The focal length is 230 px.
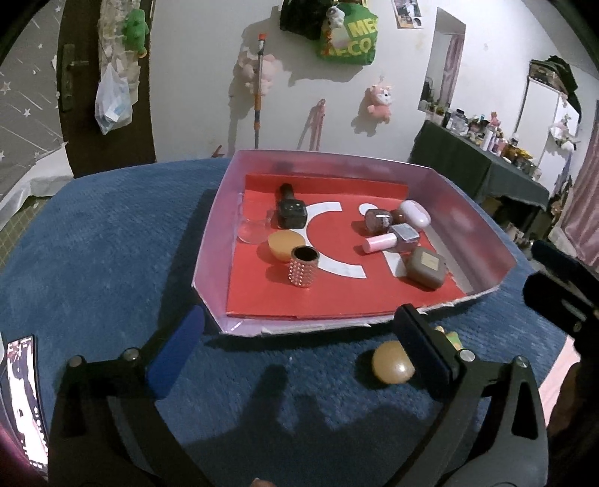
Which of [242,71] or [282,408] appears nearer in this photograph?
[282,408]

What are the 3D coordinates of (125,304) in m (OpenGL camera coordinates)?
(-0.163, -0.062, -0.168)

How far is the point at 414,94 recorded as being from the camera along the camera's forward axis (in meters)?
1.201

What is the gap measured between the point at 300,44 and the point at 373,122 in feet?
2.268

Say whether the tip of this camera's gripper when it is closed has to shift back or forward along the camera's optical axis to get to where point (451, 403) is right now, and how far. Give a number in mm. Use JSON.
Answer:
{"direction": "back", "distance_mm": 88}

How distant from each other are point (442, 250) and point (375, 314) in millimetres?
168

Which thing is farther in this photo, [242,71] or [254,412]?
[242,71]

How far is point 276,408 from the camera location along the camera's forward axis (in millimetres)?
130

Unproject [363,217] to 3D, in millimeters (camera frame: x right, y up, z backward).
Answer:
(93, 31, -314)

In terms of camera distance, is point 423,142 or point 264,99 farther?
point 423,142

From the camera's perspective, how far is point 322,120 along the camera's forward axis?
128.1 centimetres

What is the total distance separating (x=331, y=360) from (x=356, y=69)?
4.873 ft

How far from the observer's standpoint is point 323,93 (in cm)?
118.4

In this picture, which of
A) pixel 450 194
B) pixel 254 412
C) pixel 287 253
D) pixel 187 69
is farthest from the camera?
pixel 187 69

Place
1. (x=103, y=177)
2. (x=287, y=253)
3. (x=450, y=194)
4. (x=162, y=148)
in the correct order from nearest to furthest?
1. (x=287, y=253)
2. (x=450, y=194)
3. (x=103, y=177)
4. (x=162, y=148)

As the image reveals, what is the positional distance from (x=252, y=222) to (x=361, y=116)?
136.8 cm

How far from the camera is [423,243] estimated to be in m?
0.281

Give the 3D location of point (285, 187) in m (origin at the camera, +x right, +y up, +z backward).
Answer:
(-0.016, 0.071, -0.314)

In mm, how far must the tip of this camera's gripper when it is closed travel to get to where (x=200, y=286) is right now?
60

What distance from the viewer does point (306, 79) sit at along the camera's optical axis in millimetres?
1117

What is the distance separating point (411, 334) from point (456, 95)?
193.9cm

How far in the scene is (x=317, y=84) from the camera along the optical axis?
114.3cm

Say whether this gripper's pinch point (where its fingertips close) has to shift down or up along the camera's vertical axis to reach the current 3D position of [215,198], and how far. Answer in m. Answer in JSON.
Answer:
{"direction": "up", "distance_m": 0.070}

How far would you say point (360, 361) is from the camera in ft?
0.537

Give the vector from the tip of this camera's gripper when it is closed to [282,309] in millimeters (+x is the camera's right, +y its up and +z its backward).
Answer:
(-12, -25, -60)

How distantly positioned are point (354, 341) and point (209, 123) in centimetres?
143.8

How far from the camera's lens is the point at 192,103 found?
111.2cm
